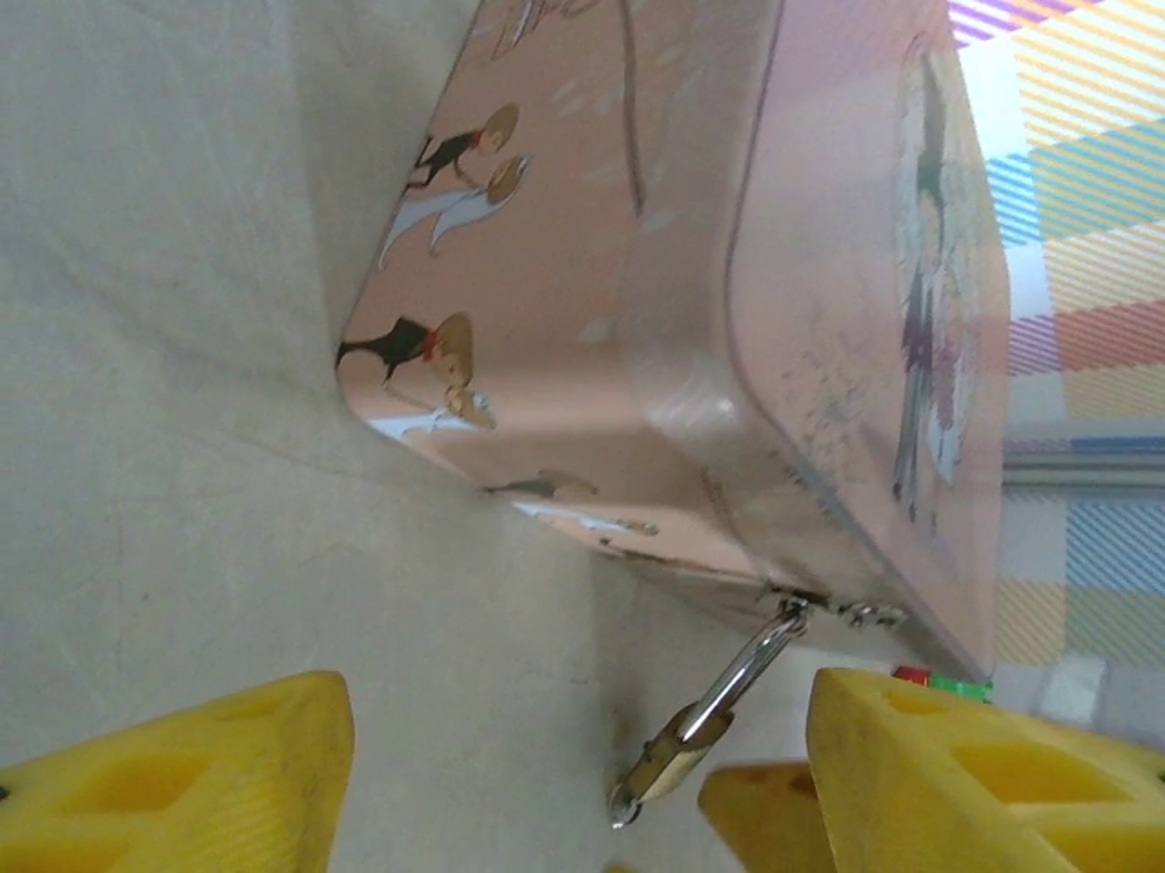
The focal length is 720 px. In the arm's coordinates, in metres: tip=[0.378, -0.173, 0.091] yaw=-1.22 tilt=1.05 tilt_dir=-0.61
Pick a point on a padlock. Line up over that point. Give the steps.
Padlock: at (685, 746)
Where the gripper would land: (273, 644)
Error right in the picture ≈ 0.107 m
Error up in the picture ≈ -0.043 m
Picture right, in the arm's axes = (cos(yaw), sin(yaw)) = (cos(-1.22), sin(-1.22)) = (0.344, -0.939)
Picture up, in the arm's axes = (-sin(yaw), cos(yaw)) = (0.939, 0.344)
Move = error right * picture right + error up * picture up = 0.107 * (0.344, -0.939) + (-0.043) * (0.939, 0.344) = (-0.004, -0.115) m
New position = tip + move = (0.378, -0.173) + (-0.004, -0.115) = (0.374, -0.288) m
Distance to move = sqrt((-0.004)^2 + (-0.115)^2) = 0.115 m
Already lined up (within 0.02 m)? 0.115 >= 0.02, so no
